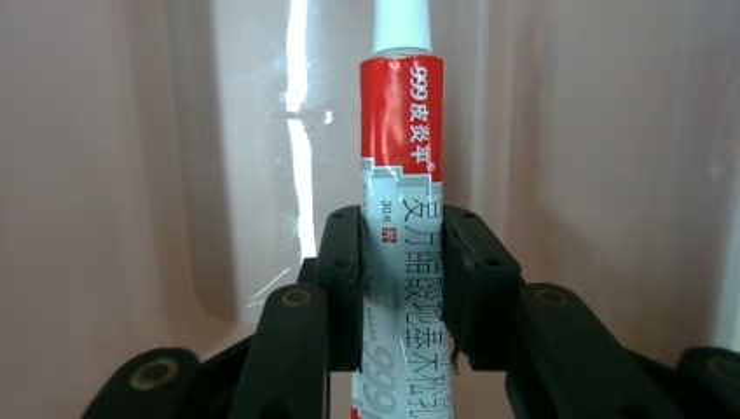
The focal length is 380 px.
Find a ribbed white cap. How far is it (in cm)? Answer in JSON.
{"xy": [391, 35], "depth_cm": 9.4}
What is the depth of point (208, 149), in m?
0.182
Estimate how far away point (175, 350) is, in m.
0.062
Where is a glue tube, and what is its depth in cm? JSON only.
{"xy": [402, 377], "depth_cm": 9.6}
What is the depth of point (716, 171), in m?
0.170
